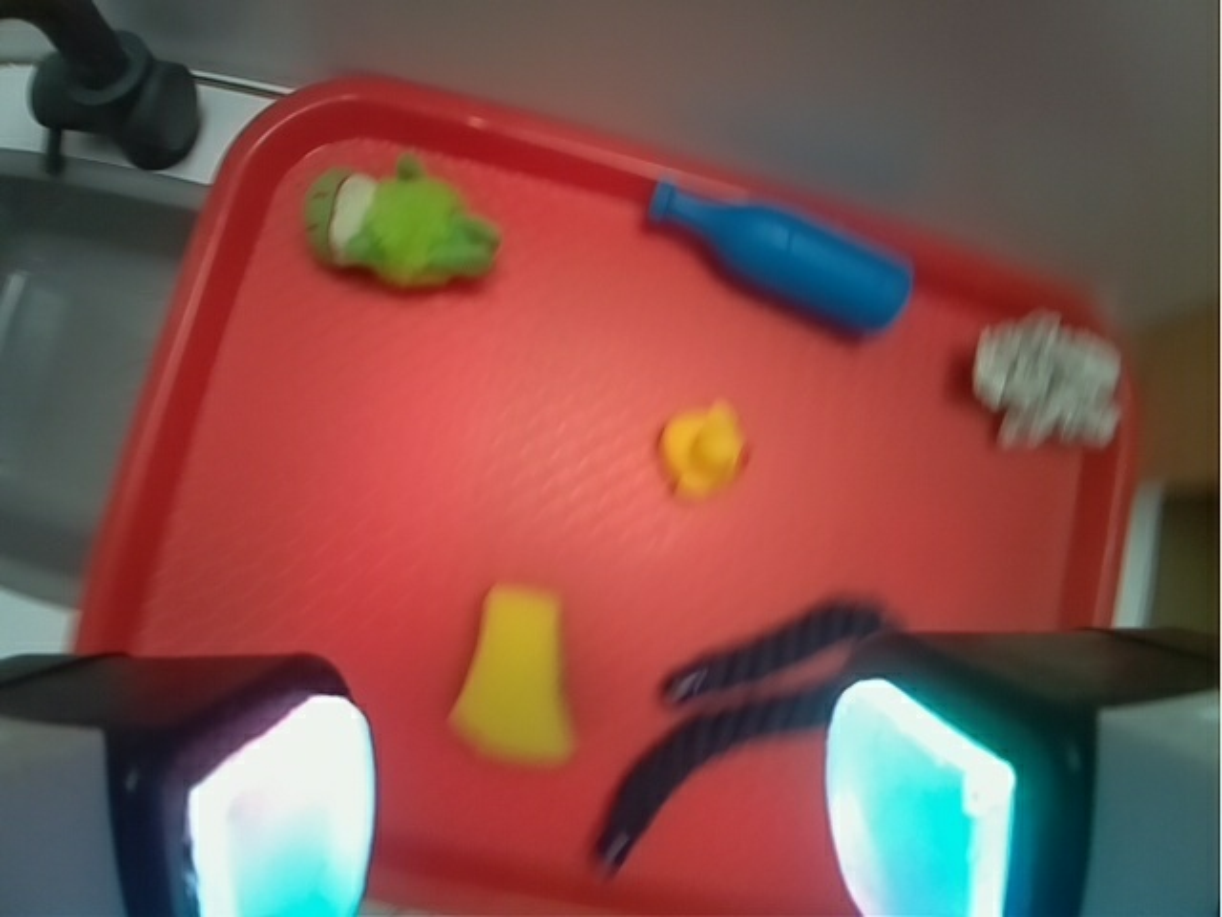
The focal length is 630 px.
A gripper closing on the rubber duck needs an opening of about 3.2 centimeters.
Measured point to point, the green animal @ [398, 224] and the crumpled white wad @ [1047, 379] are 27.2 centimeters apart.
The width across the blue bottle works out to 3.3 centimeters.
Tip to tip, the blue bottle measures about 11.2 centimeters.
